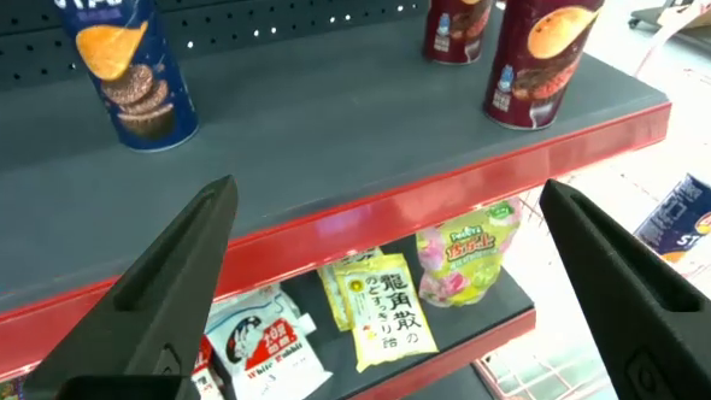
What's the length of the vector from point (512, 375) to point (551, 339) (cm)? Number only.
20.8

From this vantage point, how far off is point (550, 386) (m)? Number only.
1.018

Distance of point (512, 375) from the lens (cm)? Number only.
100.7

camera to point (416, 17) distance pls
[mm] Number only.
552

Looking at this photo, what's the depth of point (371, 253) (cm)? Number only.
73.9

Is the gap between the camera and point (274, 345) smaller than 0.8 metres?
Yes.

